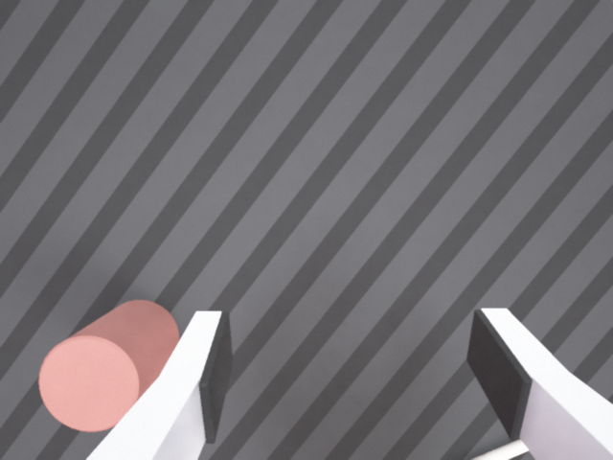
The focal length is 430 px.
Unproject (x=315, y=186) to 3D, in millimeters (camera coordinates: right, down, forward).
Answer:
(5, -23, 221)

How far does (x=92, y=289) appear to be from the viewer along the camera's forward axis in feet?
0.743

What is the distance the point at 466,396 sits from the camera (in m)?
0.233

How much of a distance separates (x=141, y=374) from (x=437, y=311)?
0.488 ft

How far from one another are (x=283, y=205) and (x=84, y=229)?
10.5cm

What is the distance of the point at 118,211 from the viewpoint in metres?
0.222

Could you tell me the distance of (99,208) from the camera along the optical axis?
0.729 ft

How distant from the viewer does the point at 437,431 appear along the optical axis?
0.235 m

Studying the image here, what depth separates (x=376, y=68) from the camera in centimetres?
21.6

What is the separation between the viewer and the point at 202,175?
0.221 metres

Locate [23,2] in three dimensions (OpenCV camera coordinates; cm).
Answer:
(-14.1, -11.3, 21.2)

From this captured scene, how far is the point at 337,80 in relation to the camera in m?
0.216

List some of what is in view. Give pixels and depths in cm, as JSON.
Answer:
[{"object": "cylinder", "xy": [107, 365], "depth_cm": 17.1}]

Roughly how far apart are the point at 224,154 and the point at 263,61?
51 millimetres

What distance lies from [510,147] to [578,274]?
0.255ft
